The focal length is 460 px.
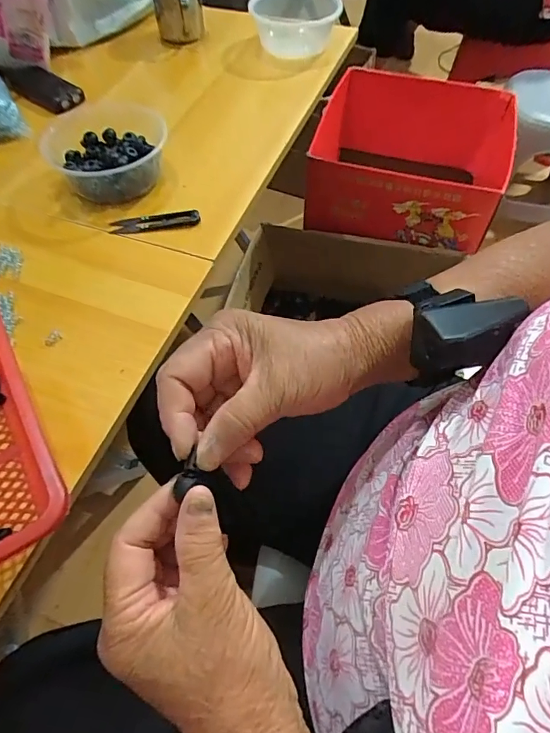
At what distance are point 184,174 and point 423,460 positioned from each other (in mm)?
801

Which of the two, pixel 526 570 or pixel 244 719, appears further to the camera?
pixel 244 719

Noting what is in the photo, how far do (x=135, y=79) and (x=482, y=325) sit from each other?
0.74 metres

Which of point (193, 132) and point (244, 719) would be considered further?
point (193, 132)

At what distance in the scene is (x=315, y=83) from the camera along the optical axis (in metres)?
0.71

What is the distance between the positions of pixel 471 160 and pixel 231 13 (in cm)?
64.0

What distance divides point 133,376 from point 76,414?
58 millimetres

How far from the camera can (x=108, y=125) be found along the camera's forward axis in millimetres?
580

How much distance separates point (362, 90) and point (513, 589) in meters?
1.11

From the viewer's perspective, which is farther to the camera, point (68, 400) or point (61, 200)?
point (61, 200)

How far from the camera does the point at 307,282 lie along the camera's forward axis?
105.4 cm

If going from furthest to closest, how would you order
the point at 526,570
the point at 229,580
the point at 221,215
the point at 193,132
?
the point at 221,215 → the point at 193,132 → the point at 229,580 → the point at 526,570

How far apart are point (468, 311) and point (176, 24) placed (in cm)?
74.3

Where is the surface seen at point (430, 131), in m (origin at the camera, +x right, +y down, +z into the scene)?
(0.355, -0.538, 1.050)

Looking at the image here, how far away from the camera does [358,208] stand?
0.89 meters

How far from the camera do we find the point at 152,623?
8.28 inches

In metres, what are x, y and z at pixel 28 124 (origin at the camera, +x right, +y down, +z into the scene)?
(-0.334, -0.328, 0.623)

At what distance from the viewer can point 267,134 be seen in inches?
31.18

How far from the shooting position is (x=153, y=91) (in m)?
0.76

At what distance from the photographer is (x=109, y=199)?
53.4 cm

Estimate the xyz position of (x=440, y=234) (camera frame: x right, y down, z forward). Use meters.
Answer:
(0.319, -0.254, 0.886)

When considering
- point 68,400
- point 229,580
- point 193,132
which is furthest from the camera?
point 193,132

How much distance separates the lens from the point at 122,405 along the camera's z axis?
40.7cm
